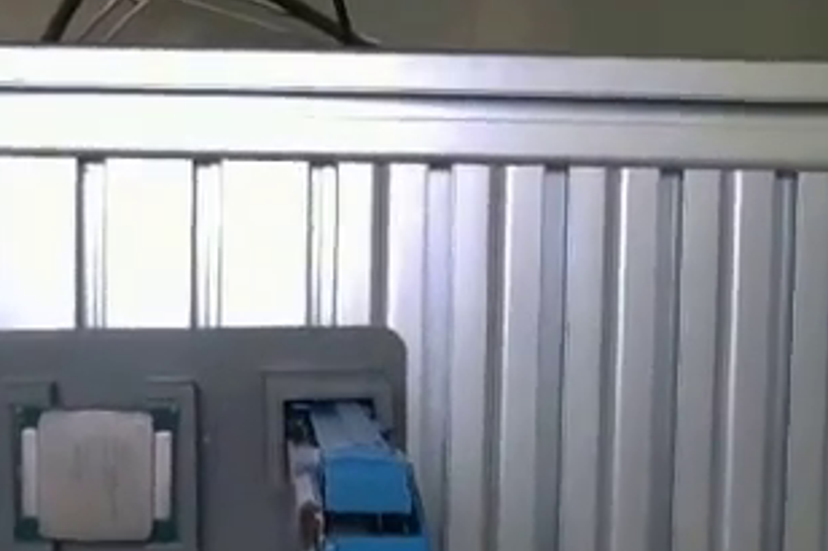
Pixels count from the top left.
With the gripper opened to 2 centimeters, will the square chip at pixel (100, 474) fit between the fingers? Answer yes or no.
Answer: No
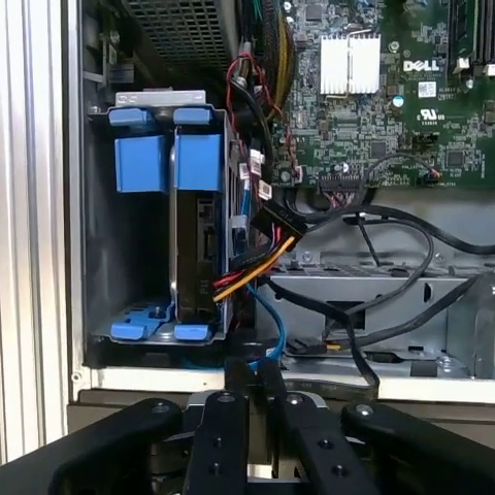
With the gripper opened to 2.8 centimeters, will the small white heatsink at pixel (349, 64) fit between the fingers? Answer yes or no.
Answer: No
